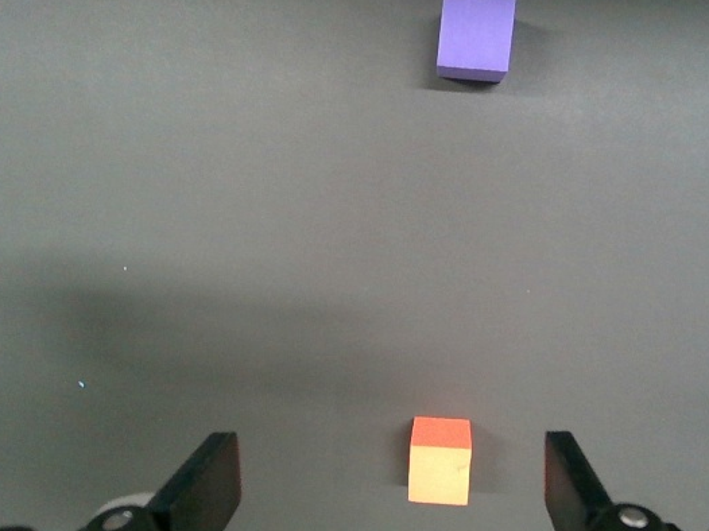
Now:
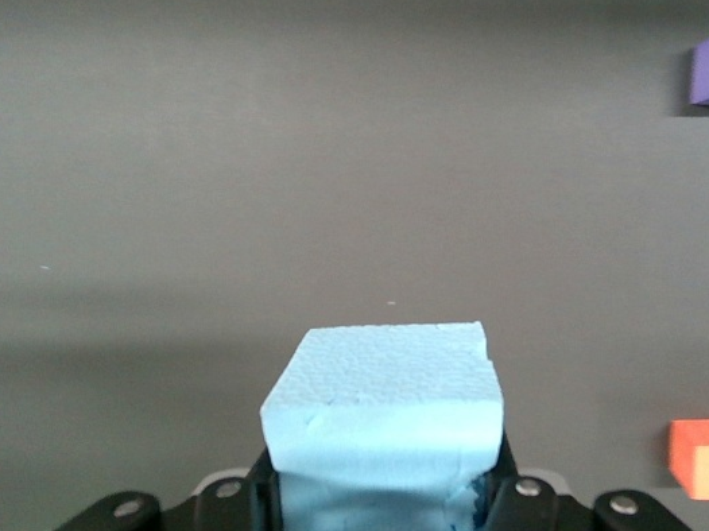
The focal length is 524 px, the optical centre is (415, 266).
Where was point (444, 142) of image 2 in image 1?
[177, 98]
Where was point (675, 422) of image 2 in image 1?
[415, 418]
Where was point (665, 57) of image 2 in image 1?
[411, 21]
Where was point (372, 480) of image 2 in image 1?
out of view
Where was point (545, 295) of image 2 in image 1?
[283, 272]
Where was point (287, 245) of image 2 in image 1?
[18, 197]
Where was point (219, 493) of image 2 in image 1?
on the gripper
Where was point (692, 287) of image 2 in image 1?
[436, 277]
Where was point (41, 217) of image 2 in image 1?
out of view
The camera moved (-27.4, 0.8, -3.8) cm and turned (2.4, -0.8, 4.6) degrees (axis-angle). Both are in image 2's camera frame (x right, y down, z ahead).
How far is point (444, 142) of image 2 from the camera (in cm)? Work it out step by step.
Same point in image 1: (177, 98)
Lens distortion: small
Corrected for the turn = (177, 98) rotated by (-2.4, 0.8, -4.6) degrees = (177, 142)
Shift in x = 177 - 444 = -267 px
Pixels from centre = 177 - 415 = -238 px
Depth = (focal length × move right - pixels from centre × move ahead) / shift = (524 × (-27.4) - (-238) × (-3.8)) / (-267) = (-14357.6 - 904.4) / (-267) = -15262 / (-267) = 57.2 cm
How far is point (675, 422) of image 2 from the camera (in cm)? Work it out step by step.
Same point in image 1: (415, 418)
Lens distortion: small
Corrected for the turn = (415, 418) rotated by (-2.4, 0.8, -4.6) degrees = (436, 441)
Shift in x = 436 - 675 = -239 px
Pixels from centre = 436 - 415 = 21 px
Depth = (focal length × move right - pixels from centre × move ahead) / shift = (524 × (-27.4) - 21 × (-3.8)) / (-239) = (-14357.6 - (-79.8)) / (-239) = -14277.8 / (-239) = 59.7 cm
